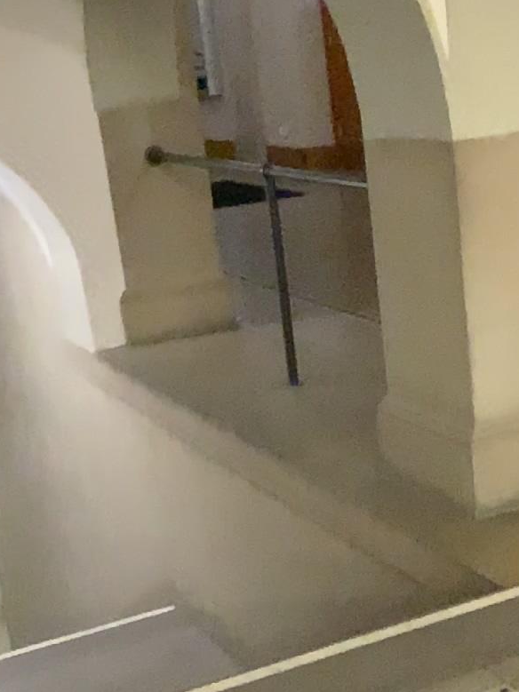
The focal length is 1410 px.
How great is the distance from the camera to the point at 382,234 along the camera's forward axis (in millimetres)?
4566

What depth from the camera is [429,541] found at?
14.1ft

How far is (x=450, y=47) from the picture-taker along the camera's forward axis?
4.06 meters

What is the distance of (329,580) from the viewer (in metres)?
4.79

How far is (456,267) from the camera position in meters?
4.21

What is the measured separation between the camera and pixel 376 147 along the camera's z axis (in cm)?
445

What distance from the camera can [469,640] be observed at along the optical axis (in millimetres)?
3475
